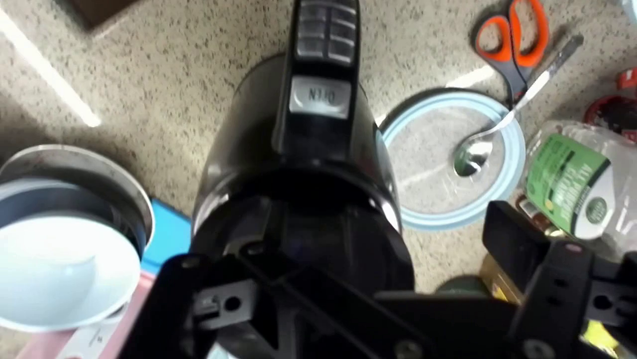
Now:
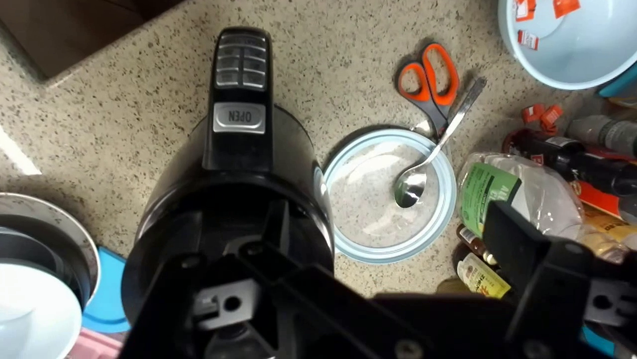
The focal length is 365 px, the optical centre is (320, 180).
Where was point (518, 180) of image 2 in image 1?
[606, 161]
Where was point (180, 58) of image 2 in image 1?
[231, 6]
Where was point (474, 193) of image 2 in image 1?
[546, 167]
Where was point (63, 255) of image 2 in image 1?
[119, 207]
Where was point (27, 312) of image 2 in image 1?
[90, 258]
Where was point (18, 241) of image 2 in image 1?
[75, 193]
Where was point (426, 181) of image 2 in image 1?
[491, 150]
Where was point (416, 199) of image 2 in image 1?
[477, 169]
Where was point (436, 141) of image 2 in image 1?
[509, 107]
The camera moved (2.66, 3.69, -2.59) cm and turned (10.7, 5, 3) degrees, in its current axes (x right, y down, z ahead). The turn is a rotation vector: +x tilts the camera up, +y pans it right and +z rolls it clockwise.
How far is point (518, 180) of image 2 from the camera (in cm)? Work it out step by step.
In image 1: (606, 161)
Lens distortion: small
With the camera's turn undone = (606, 161) rotated by (-10.7, -5, -3) degrees = (559, 215)
Disparity in x = 559 - 518 = 41 px
Pixels from centre = 559 - 320 = 239 px
Depth = (focal length · move right - pixels from centre · move ahead) / disparity = (365 · 2.66 - 239 · (-2.59)) / 41 = (970.9 - (-619.01)) / 41 = 1589.91 / 41 = 38.8 cm
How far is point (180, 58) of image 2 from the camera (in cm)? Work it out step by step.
In image 1: (231, 6)
Lens distortion: small
With the camera's turn undone = (231, 6) rotated by (-10.7, -5, -3) degrees = (197, 86)
Disparity in y = 86 - 58 = 28 px
Pixels from centre = 86 - 180 = -94 px
Depth = (focal length · move down - pixels from centre · move ahead) / disparity = (365 · 3.69 - (-94) · (-2.59)) / 28 = (1346.85 - 243.46) / 28 = 1103.39 / 28 = 39.4 cm
